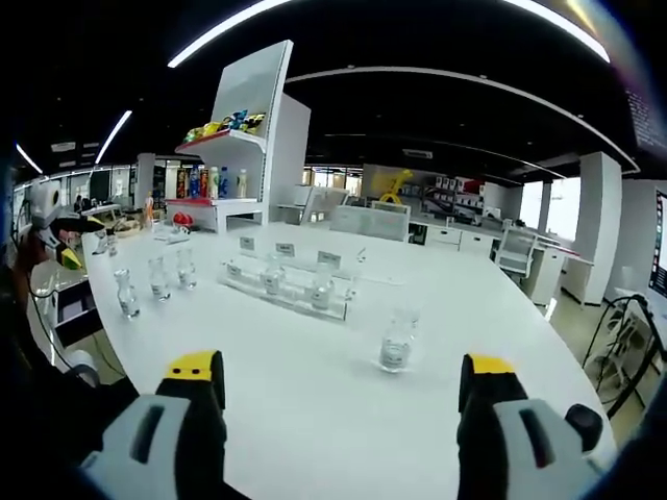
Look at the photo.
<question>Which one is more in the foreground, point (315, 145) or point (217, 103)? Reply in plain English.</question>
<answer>Closer: point (217, 103)</answer>
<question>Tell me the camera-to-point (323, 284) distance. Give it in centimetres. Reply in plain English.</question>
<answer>Point (323, 284) sits about 42.4 centimeters away.</answer>
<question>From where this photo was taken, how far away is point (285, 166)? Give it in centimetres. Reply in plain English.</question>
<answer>About 319.6 centimeters.</answer>
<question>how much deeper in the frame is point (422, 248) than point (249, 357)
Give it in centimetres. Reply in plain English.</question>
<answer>About 83.7 centimeters.</answer>
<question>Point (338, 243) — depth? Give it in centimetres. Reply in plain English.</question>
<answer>Roughly 103.4 centimeters from the viewpoint.</answer>
